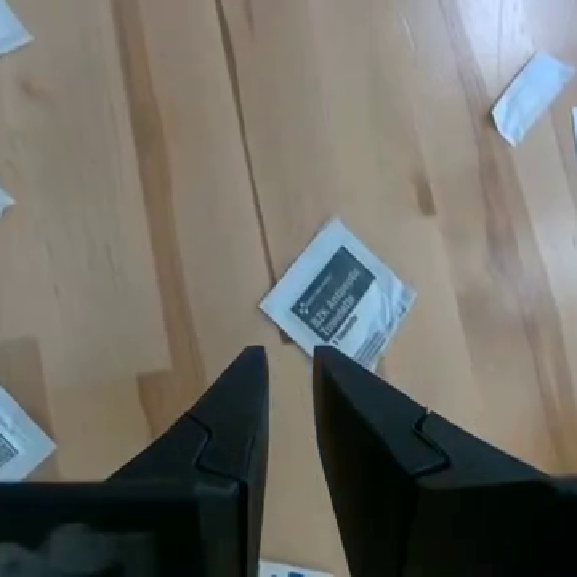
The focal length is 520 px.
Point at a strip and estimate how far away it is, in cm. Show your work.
Position in the image: (537, 85)
Opposite edges: (513, 82), (545, 109)
Apparent size = √((545 − 513)² + (109 − 82)²) = 42 px
Physical size ≈ 2.3 cm
Depth = focal length × physical size ÷ apparent size = 520 × 2.3 ÷ 42 = 28.5 cm
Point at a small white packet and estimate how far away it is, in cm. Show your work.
Position in the image: (338, 303)
Opposite edges: (296, 262), (385, 345)
Apparent size = √((385 − 296)² + (345 − 262)²) = 122 px
Physical size ≈ 5.1 cm
Depth = focal length × physical size ÷ apparent size = 520 × 5.1 ÷ 122 = 21.7 cm
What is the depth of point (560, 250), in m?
0.260
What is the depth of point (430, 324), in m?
0.227
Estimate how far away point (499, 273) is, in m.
0.245
